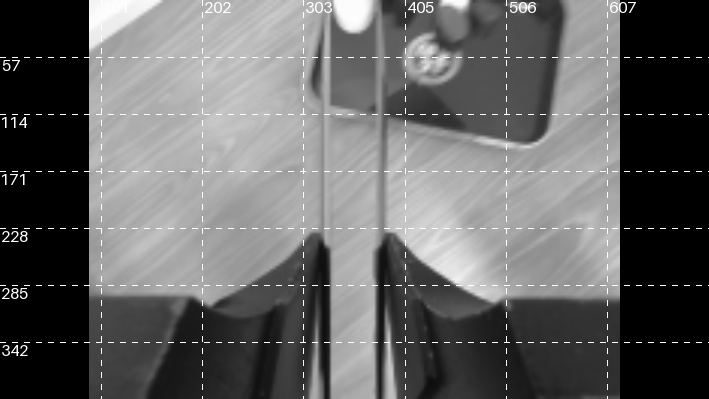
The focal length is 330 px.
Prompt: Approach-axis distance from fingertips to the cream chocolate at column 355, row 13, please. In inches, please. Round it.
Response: About 4 in.

